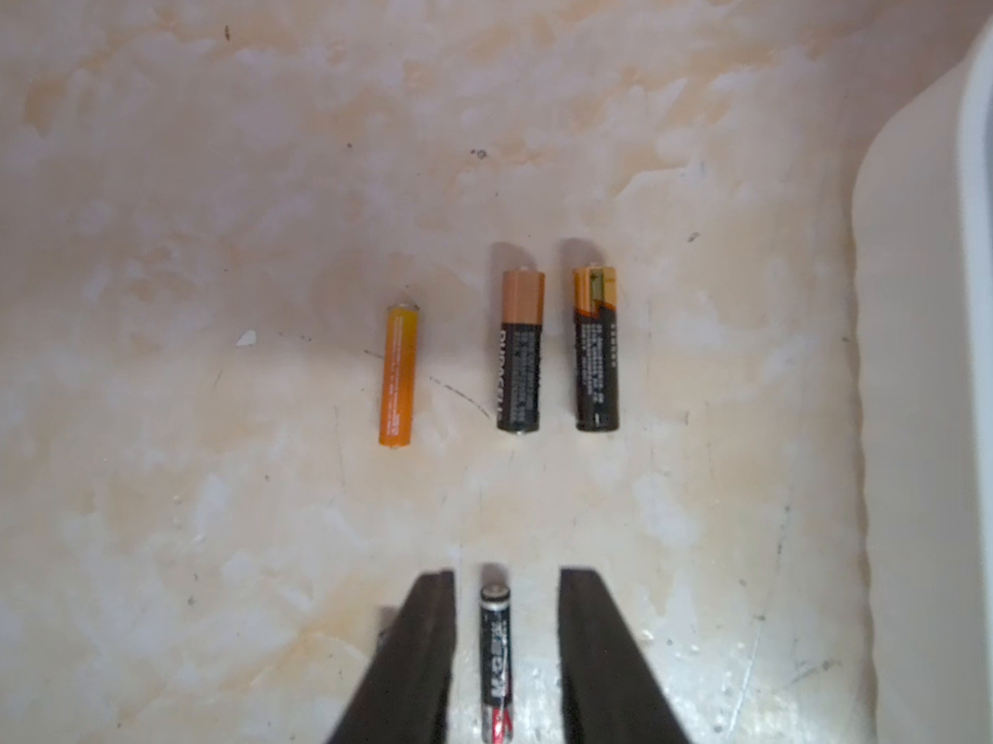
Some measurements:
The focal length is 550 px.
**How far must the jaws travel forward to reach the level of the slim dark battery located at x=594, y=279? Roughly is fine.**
I'd say 4 in.

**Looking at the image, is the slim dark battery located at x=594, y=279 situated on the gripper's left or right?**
Easy: right.

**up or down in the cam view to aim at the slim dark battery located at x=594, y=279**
It has to go up to point at the slim dark battery located at x=594, y=279.

